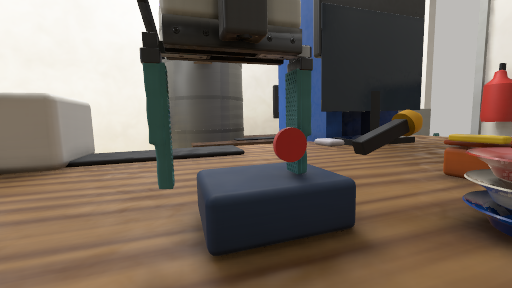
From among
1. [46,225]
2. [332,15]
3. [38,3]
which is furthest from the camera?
[38,3]

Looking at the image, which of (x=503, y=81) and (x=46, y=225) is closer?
(x=46, y=225)

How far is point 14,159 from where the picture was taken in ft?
1.624

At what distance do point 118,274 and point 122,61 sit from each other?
4554 mm

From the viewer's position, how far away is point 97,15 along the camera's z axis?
12.149ft

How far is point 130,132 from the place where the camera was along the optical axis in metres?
4.007

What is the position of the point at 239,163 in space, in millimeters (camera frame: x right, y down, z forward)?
(-41, 48, 563)

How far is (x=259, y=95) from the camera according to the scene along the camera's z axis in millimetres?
4688

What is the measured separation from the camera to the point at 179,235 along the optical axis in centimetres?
21.3

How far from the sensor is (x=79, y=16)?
142.92 inches

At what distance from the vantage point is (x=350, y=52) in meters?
0.851

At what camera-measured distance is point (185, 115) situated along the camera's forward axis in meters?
2.334

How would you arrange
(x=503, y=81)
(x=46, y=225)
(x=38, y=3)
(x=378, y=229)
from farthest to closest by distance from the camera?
(x=38, y=3)
(x=503, y=81)
(x=46, y=225)
(x=378, y=229)

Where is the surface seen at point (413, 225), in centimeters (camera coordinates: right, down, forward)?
(15.3, 7.9, 22.1)

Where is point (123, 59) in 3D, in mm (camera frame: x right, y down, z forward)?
(-2256, -1439, 3873)

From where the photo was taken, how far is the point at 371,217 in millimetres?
241

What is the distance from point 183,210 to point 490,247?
0.948ft

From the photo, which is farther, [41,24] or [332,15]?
[41,24]

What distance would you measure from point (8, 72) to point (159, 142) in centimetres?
500.2

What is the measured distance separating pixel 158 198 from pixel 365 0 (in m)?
0.982

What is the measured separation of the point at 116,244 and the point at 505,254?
31.2 centimetres

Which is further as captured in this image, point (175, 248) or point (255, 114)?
point (255, 114)

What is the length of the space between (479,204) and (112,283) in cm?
32.1
